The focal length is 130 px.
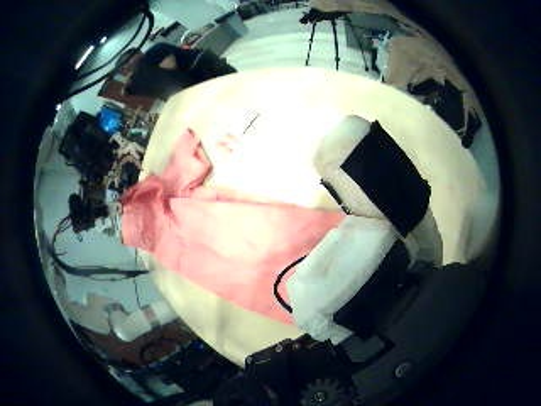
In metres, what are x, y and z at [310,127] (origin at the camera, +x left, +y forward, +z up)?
(-0.061, 0.156, 0.099)

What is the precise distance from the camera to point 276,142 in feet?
0.574

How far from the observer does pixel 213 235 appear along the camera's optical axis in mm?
184

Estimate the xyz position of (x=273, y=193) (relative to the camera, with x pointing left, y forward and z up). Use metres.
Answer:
(-0.010, 0.173, 0.008)

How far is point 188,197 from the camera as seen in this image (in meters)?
0.224

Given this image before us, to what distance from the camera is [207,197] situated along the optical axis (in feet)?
0.664

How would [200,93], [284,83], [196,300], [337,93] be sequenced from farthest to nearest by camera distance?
[200,93], [196,300], [284,83], [337,93]

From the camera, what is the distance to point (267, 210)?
5.97 inches

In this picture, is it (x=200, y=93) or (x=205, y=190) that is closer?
(x=205, y=190)

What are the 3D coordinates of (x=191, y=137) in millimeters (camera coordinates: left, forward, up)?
(170, 249, 141)

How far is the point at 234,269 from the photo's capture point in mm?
179

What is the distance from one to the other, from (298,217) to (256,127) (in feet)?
0.508

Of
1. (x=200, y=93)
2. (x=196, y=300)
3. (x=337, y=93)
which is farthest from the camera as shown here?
(x=200, y=93)

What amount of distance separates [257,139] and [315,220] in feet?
0.476

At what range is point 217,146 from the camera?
222 millimetres

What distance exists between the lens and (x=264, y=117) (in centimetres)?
18.5

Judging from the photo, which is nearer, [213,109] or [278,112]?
[278,112]

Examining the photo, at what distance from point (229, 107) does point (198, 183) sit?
166 millimetres

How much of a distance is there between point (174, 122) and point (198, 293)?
494mm

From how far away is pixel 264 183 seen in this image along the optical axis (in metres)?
0.179

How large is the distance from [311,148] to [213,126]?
0.672 feet

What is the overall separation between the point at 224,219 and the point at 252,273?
90mm

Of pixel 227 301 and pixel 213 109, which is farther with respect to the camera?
pixel 213 109
